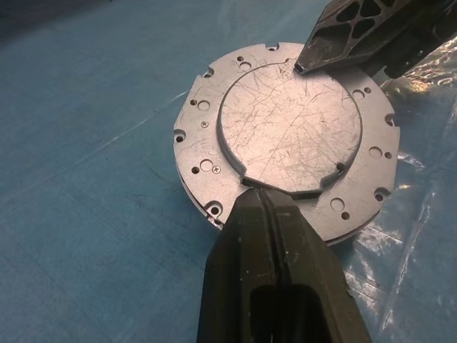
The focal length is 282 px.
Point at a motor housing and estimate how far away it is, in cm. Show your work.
Position in the image: (285, 136)
Edges: (174, 124), (397, 154)
Size in the image = √((397 - 174)² + (154 - 124)²) = 225 px
True size ≈ 9.0 cm
Depth = focal length × true size / size in the image = 282 × 9.0 / 225 = 11.3 cm
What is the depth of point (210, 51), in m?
0.263
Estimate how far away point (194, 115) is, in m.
0.120
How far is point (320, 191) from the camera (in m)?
0.100
